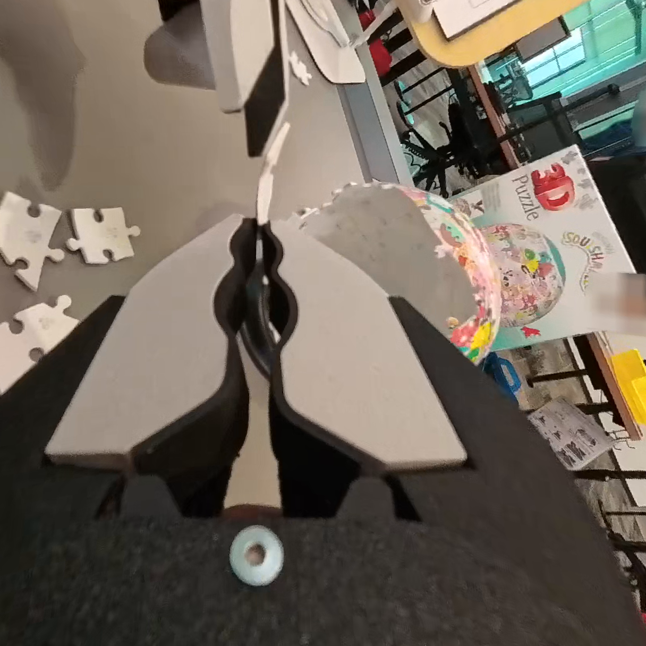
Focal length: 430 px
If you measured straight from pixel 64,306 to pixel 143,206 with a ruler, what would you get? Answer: Approx. 0.077 m.
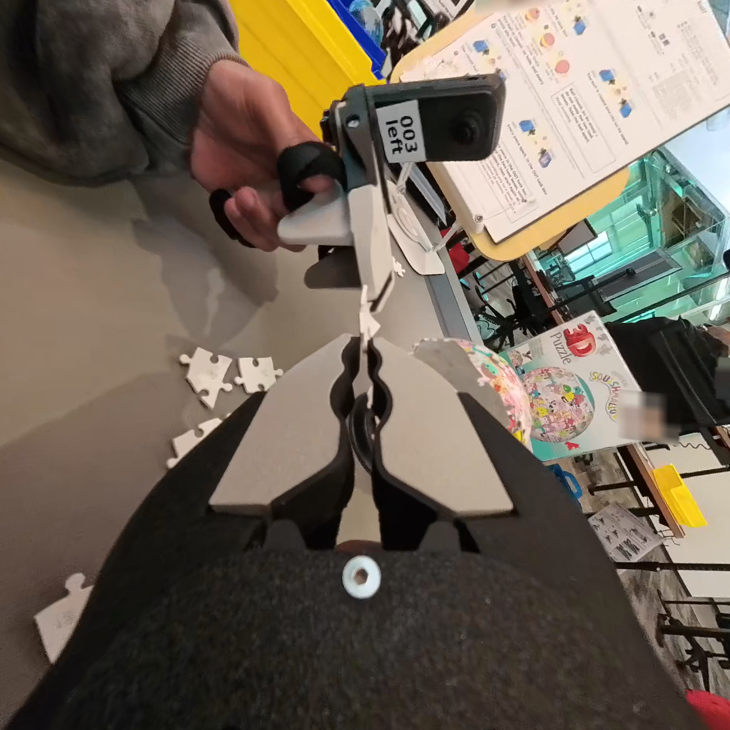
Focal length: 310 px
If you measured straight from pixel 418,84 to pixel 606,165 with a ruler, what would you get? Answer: Approx. 0.405 m.
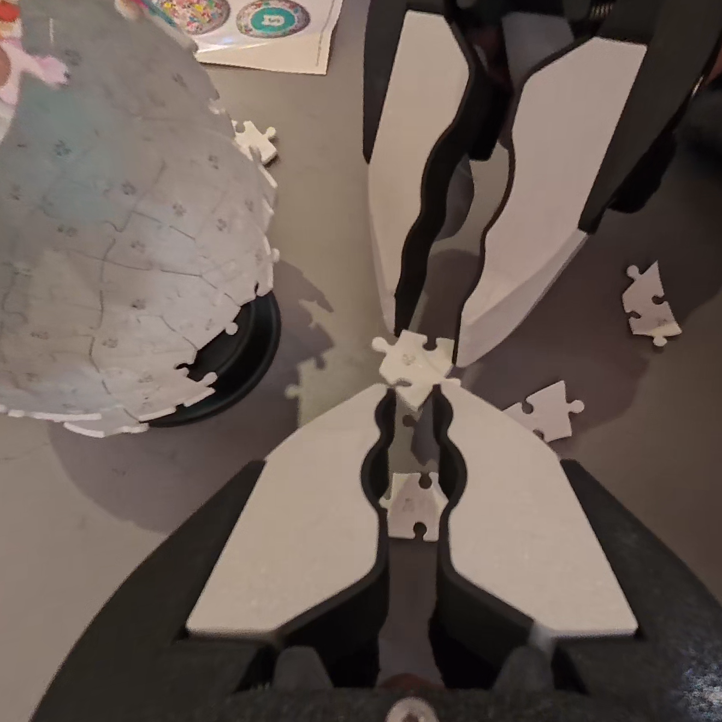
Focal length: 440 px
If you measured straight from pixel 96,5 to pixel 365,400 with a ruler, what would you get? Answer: Approx. 0.107 m.
